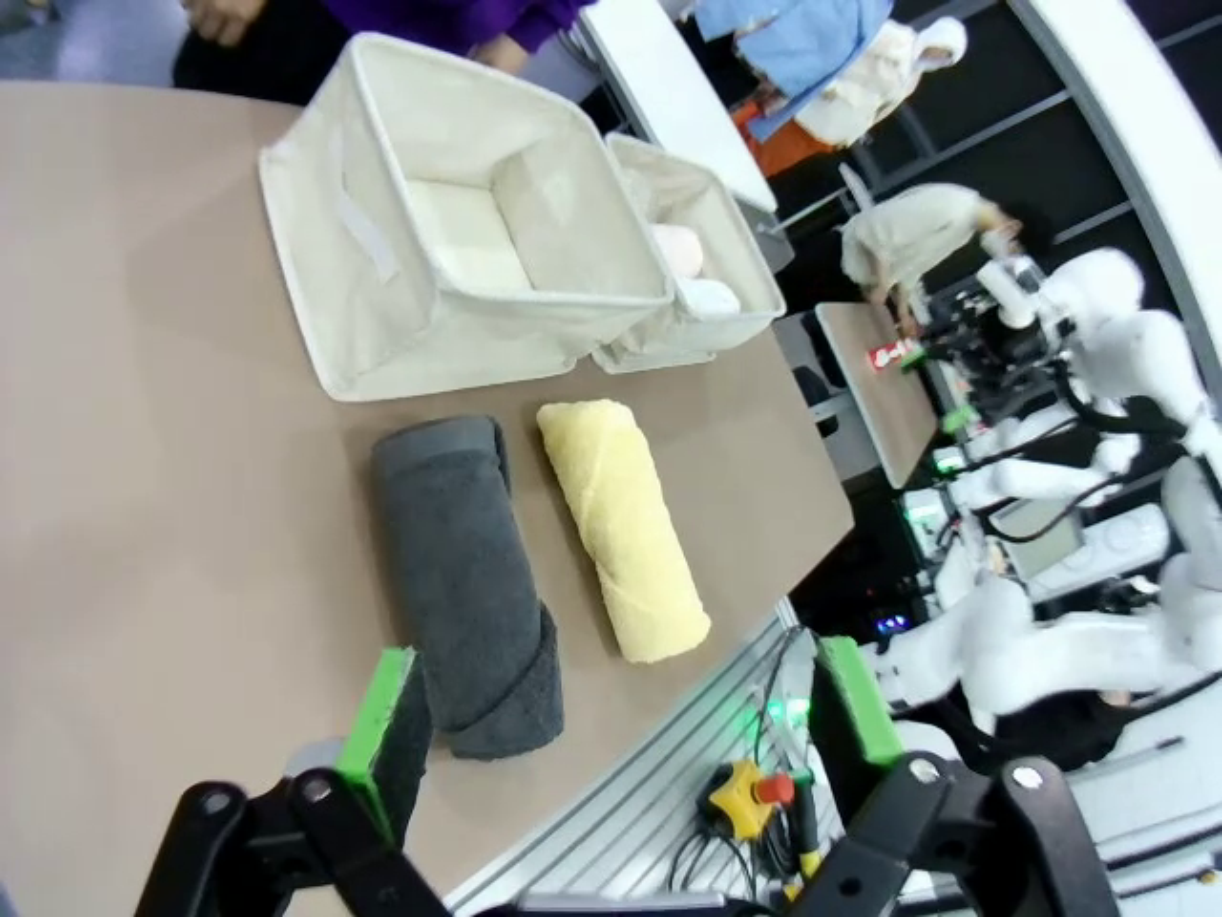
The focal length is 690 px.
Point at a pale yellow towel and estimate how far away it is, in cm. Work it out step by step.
Pixel: (621, 524)
Edges: (579, 402), (675, 656)
Apparent size = sqrt((675 - 579)^2 + (656 - 402)^2) = 272 px
True size ≈ 21.5 cm
Depth = focal length * true size / apparent size = 690 * 21.5 / 272 = 54.5 cm
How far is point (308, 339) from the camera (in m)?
0.429
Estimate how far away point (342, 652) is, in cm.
37.7
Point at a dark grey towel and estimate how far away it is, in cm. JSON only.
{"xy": [468, 585], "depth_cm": 38.8}
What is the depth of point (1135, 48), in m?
2.697
